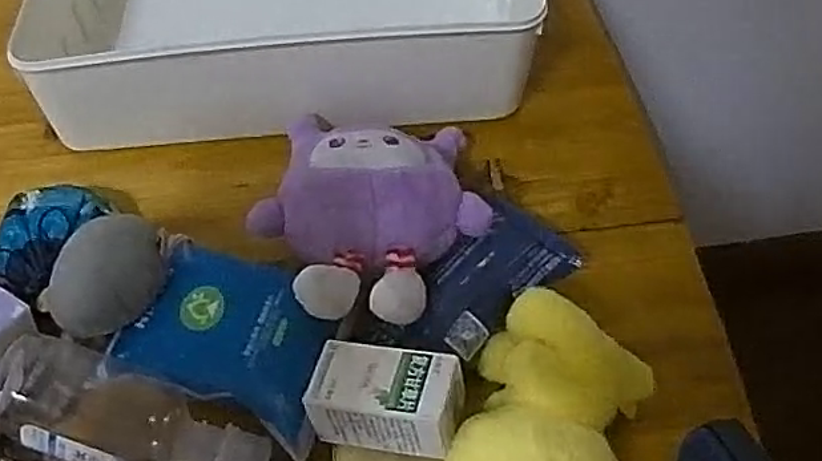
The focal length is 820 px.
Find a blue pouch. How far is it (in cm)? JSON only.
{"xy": [221, 332], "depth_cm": 38.9}
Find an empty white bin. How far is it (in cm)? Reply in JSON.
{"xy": [287, 0], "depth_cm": 57.4}
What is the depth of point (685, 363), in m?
0.399
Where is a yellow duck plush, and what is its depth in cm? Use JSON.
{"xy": [540, 439], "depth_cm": 33.8}
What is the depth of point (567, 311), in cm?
37.3
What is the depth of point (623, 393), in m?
0.371
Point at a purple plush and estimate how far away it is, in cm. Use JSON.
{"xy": [367, 199], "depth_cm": 40.7}
